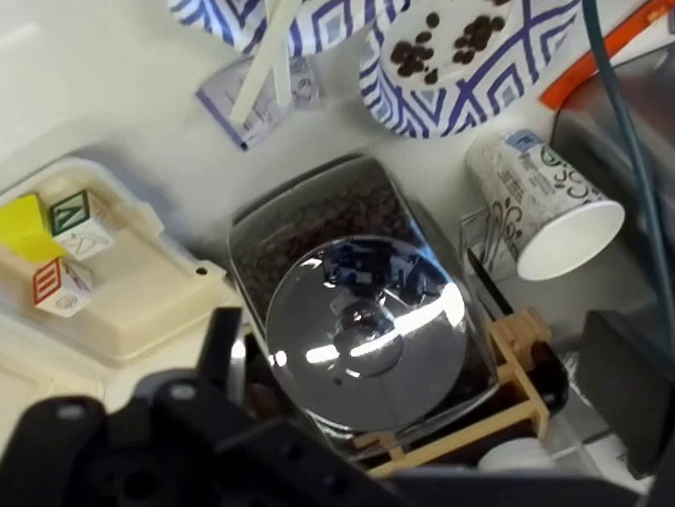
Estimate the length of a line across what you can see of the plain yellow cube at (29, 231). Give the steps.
Actual span ≈ 3.5 cm
Edges: (2, 245), (49, 222)
Span in the image = √((49 - 2)² + (245 - 222)²) = 52 px
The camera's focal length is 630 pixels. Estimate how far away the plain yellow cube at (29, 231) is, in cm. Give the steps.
Distance from the camera = focal length · actual span / span in the image = 630 · 3.5 / 52 = 42.4 cm
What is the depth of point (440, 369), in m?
0.43
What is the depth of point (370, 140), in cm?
48.2
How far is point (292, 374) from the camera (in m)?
0.42
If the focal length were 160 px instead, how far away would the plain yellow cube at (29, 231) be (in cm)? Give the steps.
Distance from the camera = focal length · actual span / span in the image = 160 · 3.5 / 52 = 10.8 cm
